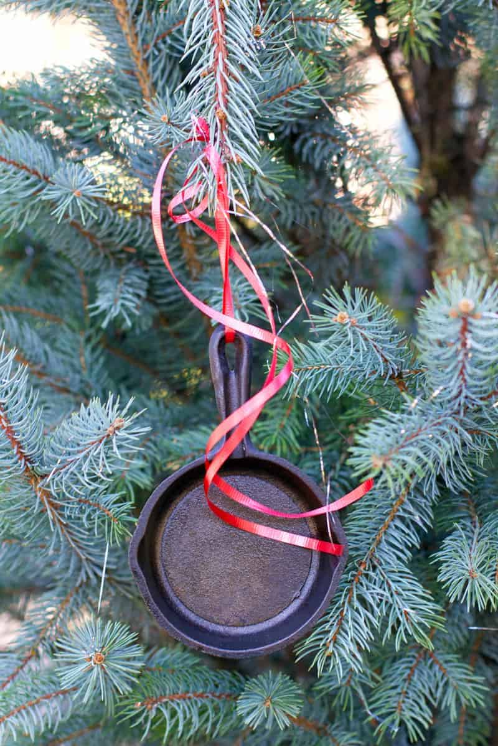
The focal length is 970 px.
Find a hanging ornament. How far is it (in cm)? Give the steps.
Location: (226, 492)
Endpoints: (200, 119), (249, 656)
Apparent size = √((249 − 200)² + (656 − 119)²) = 539 px
True size ≈ 24.9 cm
Depth = focal length × true size ÷ apparent size = 970 × 24.9 ÷ 539 = 44.8 cm
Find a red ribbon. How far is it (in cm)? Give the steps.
Location: (241, 327)
Endpoints: (197, 120), (286, 541)
Apparent size = √((286 − 197)² + (541 − 120)²) = 430 px
True size ≈ 18.9 cm
Depth = focal length × true size ÷ apparent size = 970 × 18.9 ÷ 430 = 42.6 cm
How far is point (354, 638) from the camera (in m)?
0.431
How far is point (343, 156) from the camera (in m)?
0.505
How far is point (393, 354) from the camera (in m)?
0.429
